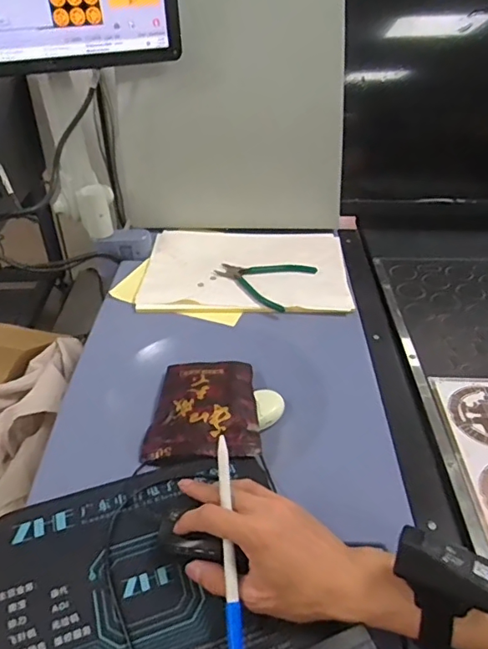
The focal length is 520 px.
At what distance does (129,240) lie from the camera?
2.772 feet

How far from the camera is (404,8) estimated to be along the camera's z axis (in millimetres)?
1369

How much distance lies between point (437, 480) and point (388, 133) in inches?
58.81

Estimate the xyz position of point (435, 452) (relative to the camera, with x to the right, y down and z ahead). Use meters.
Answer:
(0.195, 0.130, 0.526)

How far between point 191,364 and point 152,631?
12.40 inches

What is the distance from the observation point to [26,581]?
425 mm

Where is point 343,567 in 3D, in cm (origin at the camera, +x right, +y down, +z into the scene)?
(7.4, 18.1, 38.5)

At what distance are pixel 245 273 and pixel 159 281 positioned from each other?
5.19 inches

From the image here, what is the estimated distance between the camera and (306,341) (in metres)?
0.68

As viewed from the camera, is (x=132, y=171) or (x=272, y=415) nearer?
(x=272, y=415)

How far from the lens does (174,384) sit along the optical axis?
61.6 centimetres

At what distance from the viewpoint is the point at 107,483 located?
50.2 centimetres

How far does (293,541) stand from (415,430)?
223 millimetres

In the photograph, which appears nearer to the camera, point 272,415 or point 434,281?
point 272,415

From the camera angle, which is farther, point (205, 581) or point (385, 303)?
point (385, 303)

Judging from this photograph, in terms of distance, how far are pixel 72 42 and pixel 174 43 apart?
0.13m

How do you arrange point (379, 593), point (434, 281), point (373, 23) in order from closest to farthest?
1. point (379, 593)
2. point (434, 281)
3. point (373, 23)

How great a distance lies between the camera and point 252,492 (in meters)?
0.43

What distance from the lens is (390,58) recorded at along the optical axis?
1535 millimetres

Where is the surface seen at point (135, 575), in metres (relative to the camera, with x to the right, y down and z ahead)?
(-0.089, 0.207, 0.426)

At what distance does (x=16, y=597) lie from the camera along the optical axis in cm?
41.3

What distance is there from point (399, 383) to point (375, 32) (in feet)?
4.16

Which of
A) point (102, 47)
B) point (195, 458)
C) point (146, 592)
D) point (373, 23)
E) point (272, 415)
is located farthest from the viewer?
point (373, 23)
